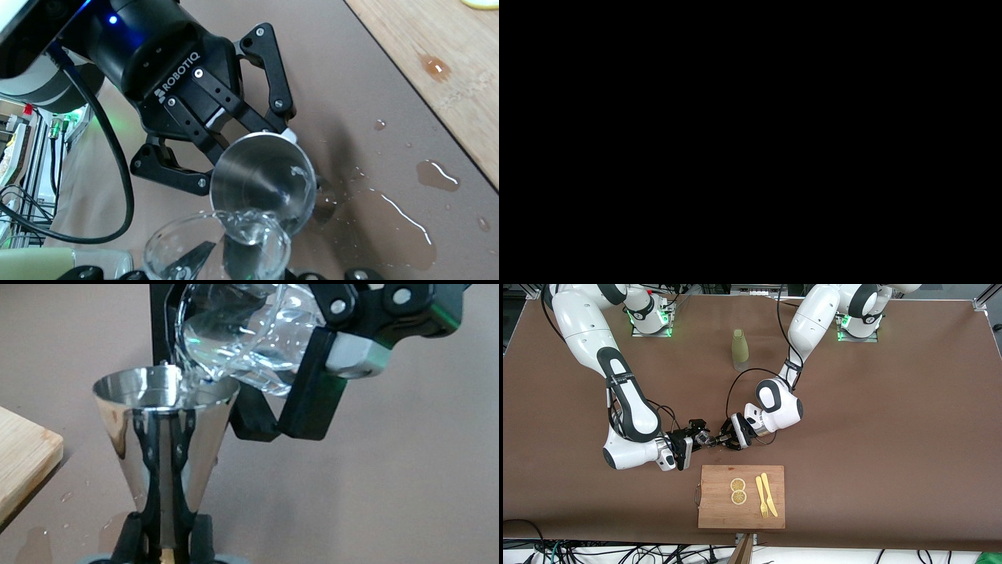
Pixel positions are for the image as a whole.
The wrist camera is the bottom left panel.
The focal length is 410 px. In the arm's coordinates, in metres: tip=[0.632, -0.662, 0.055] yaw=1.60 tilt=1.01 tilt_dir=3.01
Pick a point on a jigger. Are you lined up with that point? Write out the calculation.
Jigger: pixel (163, 432)
Spot straight below the gripper: (168, 538)
Offset right in the image ≈ -0.014 m
Offset up in the image ≈ -0.005 m, after correcting for the viewing angle (in raw pixels, the point is above the landing spot)
Image right, in the arm's axes = (cos(yaw), sin(yaw)) = (cos(1.60), sin(1.60)) = (-0.029, 1.000)
Image up, in the arm's axes = (-sin(yaw), cos(yaw)) = (-1.000, -0.029)
Move = offset right × image right + offset up × image up = -0.014 × (-0.029, 1.000) + (-0.005) × (-1.000, -0.029) = (0.005, -0.014) m
New position = tip + move = (0.632, -0.662) + (0.005, -0.014) = (0.637, -0.676) m
Length of the move = √(0.005² + (-0.014)²) = 0.015 m
Lined up (within 0.02 m)? 0.015 < 0.02, so yes
